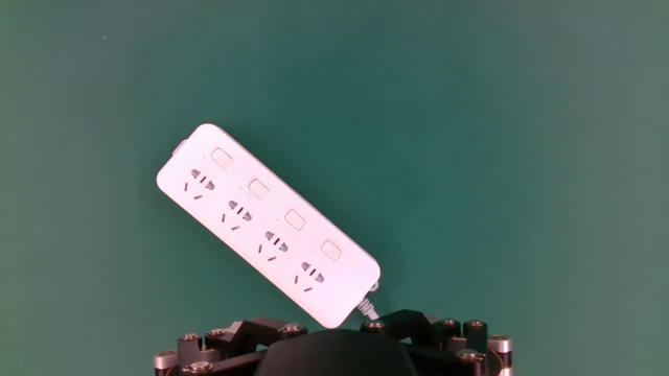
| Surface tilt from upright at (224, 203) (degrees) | 89° |
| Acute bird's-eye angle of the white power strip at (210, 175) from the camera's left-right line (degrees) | 41° |
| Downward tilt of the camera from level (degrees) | 89° |
